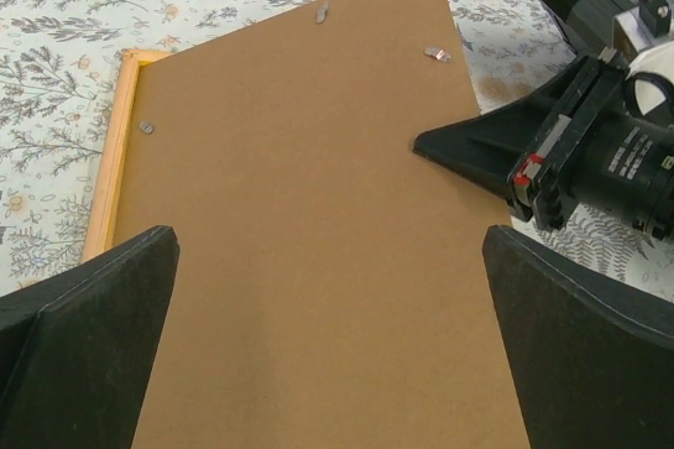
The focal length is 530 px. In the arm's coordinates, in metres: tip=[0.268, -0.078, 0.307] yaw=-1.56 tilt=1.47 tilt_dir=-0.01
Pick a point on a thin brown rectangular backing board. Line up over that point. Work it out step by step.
Thin brown rectangular backing board: at (329, 355)
Where the gripper would land: (270, 377)
Error right in the picture ≈ 0.030 m
Error up in the picture ≈ 0.010 m
Picture right, in the arm's axes = (cos(yaw), sin(yaw)) = (cos(-1.56), sin(-1.56)) = (0.011, -1.000)
Picture up, in the arm's axes = (-sin(yaw), cos(yaw)) = (1.000, 0.011)
Move = error right * picture right + error up * picture up = 0.030 * (0.011, -1.000) + 0.010 * (1.000, 0.011) = (0.010, -0.030) m
Target = tip + move = (0.268, -0.078) + (0.010, -0.030) = (0.278, -0.108) m
Length of the move = sqrt(0.010^2 + (-0.030)^2) = 0.032 m
Lined up to begin with (within 0.02 m)? 0.032 >= 0.02, so no
